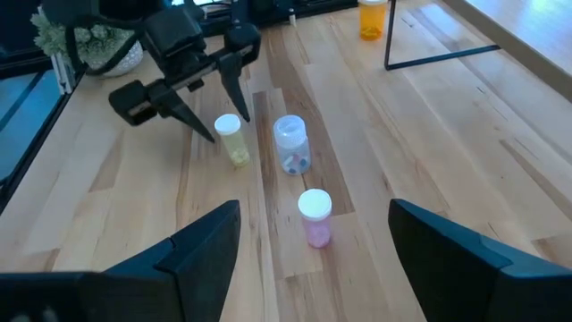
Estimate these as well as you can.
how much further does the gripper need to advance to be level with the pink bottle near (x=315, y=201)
10.8 centimetres

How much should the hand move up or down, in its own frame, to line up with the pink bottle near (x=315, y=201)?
down: 5.3 centimetres

